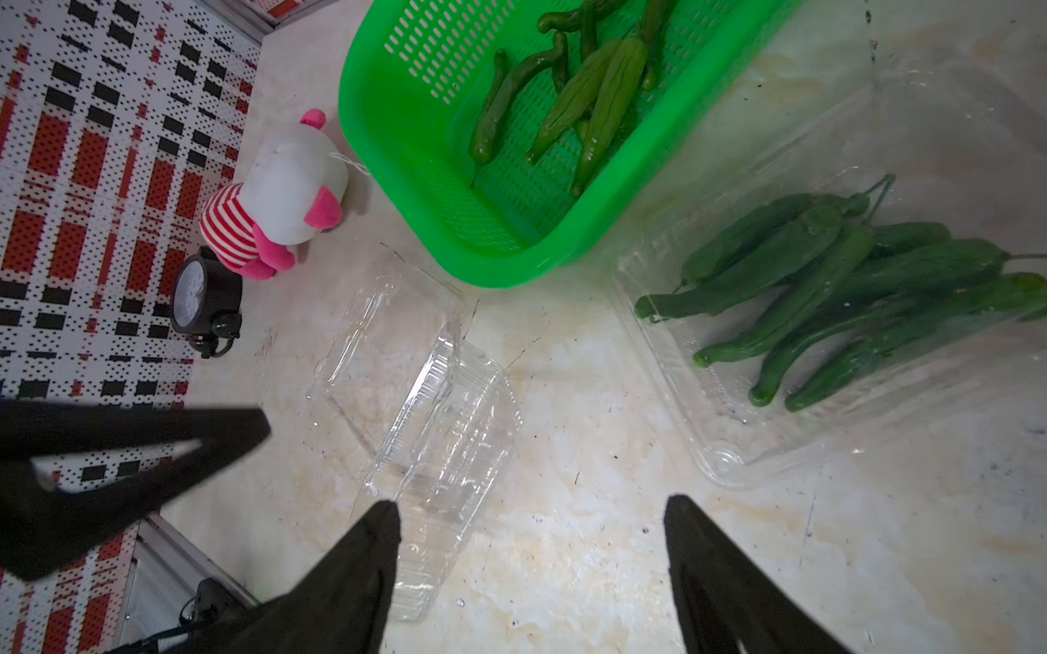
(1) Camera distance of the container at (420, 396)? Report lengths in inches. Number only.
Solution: 13.4
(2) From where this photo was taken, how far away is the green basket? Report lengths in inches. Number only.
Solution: 12.4
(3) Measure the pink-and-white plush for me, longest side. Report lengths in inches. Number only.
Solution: 7.4
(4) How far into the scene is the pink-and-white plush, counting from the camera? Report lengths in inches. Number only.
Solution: 15.0
